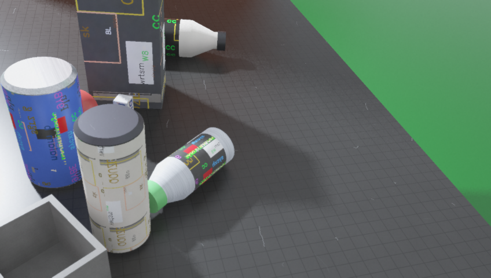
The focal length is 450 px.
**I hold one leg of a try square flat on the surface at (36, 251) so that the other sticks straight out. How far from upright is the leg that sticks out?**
90 deg

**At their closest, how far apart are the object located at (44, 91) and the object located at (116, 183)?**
2.3 in

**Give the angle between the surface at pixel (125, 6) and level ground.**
90 deg

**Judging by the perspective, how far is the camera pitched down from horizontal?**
38 deg

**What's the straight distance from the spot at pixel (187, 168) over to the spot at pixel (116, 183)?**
4.2 in

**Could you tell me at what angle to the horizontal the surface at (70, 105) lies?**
90 deg

